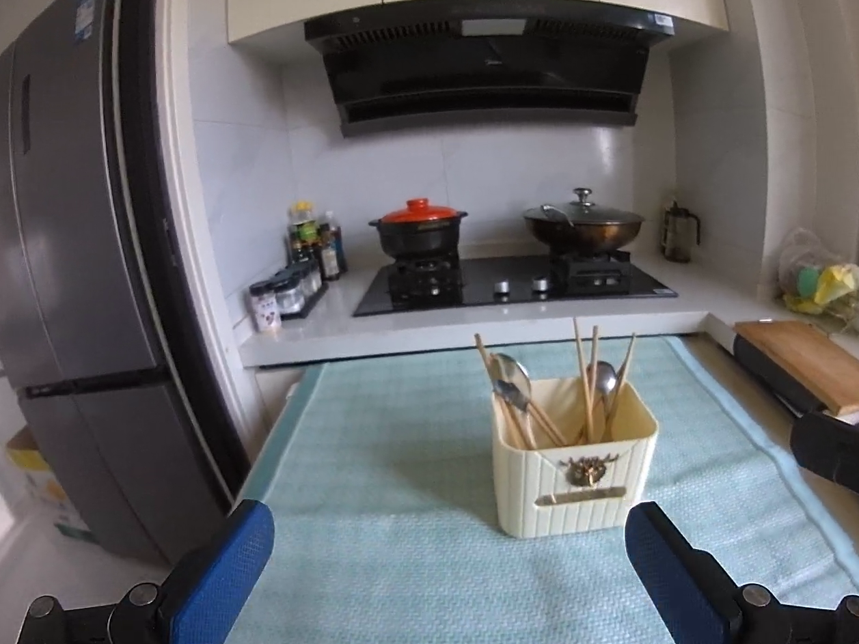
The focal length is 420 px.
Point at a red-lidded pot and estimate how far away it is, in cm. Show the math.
Position in the image: (421, 229)
Opposite edges: (379, 232), (460, 224)
Span in pixels = √((460 - 379)² + (232 - 224)²) = 81 px
Real span ≈ 20.1 cm
Depth = focal length × real span / span in pixels = 420 × 20.1 / 81 = 104.2 cm
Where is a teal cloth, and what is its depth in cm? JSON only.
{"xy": [402, 636], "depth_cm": 34.6}
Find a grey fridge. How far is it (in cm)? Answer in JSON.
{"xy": [141, 487], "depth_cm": 99.5}
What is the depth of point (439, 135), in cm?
113.9
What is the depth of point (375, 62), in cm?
86.5
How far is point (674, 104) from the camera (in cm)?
103.3
